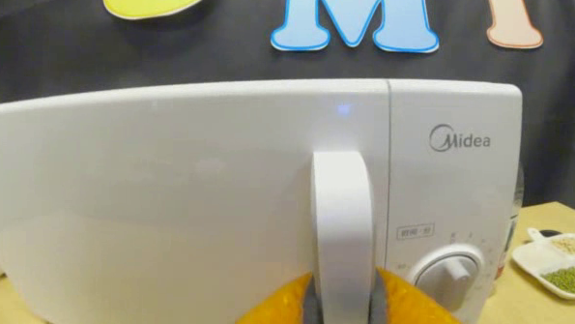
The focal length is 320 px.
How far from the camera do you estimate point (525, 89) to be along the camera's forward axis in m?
0.536

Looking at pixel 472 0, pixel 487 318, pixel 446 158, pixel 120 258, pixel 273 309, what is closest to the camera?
pixel 273 309

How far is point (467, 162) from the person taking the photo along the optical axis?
0.136 m

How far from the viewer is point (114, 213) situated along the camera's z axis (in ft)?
0.499

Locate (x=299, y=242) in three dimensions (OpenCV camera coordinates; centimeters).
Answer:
(0.5, 4.5, 14.8)

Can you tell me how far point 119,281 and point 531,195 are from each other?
0.786 meters

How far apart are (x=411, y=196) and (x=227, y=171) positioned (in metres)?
0.089

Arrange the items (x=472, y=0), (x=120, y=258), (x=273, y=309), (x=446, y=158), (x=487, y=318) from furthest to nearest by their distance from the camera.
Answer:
(x=472, y=0) → (x=487, y=318) → (x=120, y=258) → (x=446, y=158) → (x=273, y=309)

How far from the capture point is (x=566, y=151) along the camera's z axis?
537mm

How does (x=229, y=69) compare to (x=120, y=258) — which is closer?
(x=120, y=258)

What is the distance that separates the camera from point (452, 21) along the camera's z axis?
0.533 m

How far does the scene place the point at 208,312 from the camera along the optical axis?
6.45 inches

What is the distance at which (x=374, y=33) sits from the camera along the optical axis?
0.540 metres

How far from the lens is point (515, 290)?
289mm

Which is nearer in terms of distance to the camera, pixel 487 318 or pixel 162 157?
pixel 162 157

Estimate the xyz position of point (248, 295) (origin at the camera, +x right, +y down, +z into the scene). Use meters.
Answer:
(-0.024, 0.084, 0.158)

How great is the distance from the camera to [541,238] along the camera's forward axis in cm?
36.2

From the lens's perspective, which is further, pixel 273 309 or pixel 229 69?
pixel 229 69

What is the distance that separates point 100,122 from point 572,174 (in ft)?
2.998

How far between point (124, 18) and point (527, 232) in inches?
36.20

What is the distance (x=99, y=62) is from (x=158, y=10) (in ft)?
0.580

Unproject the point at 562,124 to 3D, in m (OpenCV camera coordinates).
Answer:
(0.671, -0.090, 0.531)
